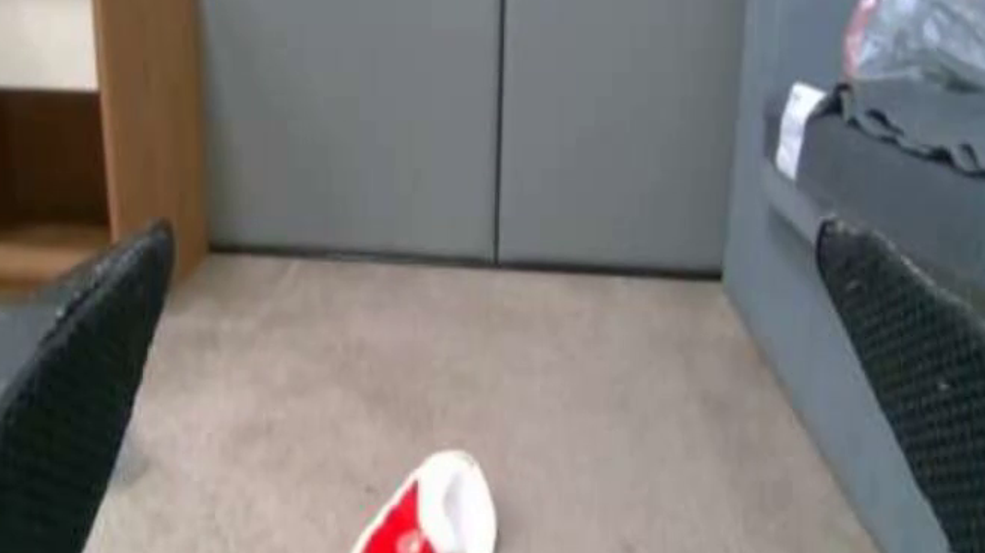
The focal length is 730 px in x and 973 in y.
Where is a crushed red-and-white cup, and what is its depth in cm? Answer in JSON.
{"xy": [429, 540], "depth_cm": 65.9}
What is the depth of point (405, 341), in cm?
108.7
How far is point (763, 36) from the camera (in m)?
1.045
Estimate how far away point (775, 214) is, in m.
0.927
